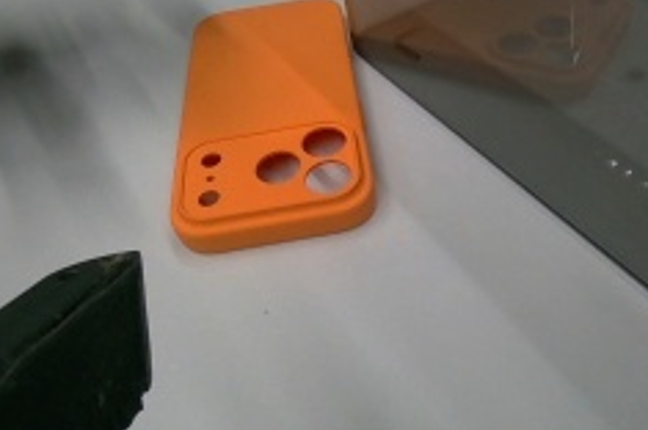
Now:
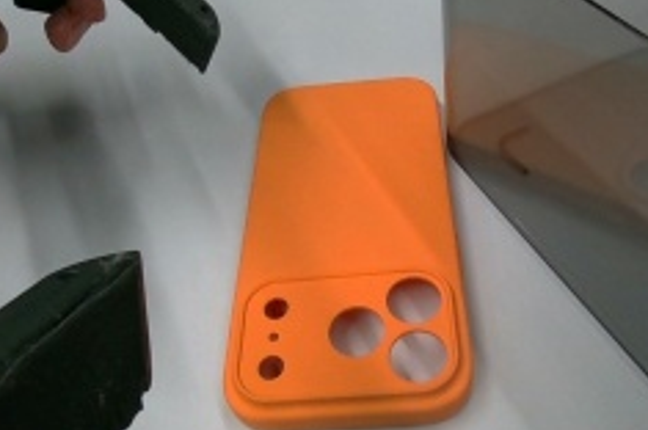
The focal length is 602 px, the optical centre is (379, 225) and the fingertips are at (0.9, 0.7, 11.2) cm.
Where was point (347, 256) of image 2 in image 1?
[267, 118]
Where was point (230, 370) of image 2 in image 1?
[175, 205]
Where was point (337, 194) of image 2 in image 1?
[258, 79]
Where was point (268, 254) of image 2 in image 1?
[203, 124]
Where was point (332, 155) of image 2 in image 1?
[251, 53]
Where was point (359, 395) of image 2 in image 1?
[281, 206]
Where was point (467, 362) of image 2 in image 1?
[368, 179]
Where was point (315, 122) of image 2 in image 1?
[237, 33]
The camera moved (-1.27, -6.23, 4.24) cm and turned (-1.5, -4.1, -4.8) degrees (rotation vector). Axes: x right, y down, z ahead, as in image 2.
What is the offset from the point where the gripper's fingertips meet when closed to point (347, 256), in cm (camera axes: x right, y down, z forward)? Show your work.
In image 1: (267, 118)
Lens distortion: small
With the camera's turn undone = (267, 118) rotated by (1.5, 4.1, 4.8) degrees = (320, 96)
Disparity in y = 96 - 256 = -160 px
Pixels from centre = 96 - 225 = -129 px
Depth = (focal length · move down - pixels from centre · move ahead) / disparity = (602 · (-6.23) - (-129) · 4.24) / (-160) = (-3750.46 - (-546.96)) / (-160) = -3203.5 / (-160) = 20.0 cm
Right of the camera = (x - centre x) · depth / focal length = (347 - 379) · 20.0 / 602 = -1.1 cm
Down from the camera = (y - centre y) · depth / focal length = (256 - 225) · 20.0 / 602 = 1.0 cm
Offset = (right, down, depth) - fingertips = (-1.1, 1.0, 20.0) - (0.9, 0.7, 11.2) = (-2.0, 0.3, 8.8) cm
Between the fingers? no
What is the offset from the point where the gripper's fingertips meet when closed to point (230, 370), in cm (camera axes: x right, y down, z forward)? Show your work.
In image 1: (175, 205)
Lens distortion: small
With the camera's turn undone = (175, 205) rotated by (1.5, 4.1, 4.8) degrees = (225, 175)
Disparity in y = 175 - 370 = -195 px
Pixels from centre = 175 - 225 = -50 px
Depth = (focal length · move down - pixels from centre · move ahead) / disparity = (602 · (-6.23) - (-50) · 4.24) / (-195) = (-3750.46 - (-212)) / (-195) = -3538.46 / (-195) = 18.1 cm
Right of the camera = (x - centre x) · depth / focal length = (230 - 379) · 18.1 / 602 = -4.5 cm
Down from the camera = (y - centre y) · depth / focal length = (370 - 225) · 18.1 / 602 = 4.4 cm
Offset = (right, down, depth) - fingertips = (-4.5, 4.4, 18.1) - (0.9, 0.7, 11.2) = (-5.4, 3.7, 6.9) cm
Between the fingers? no
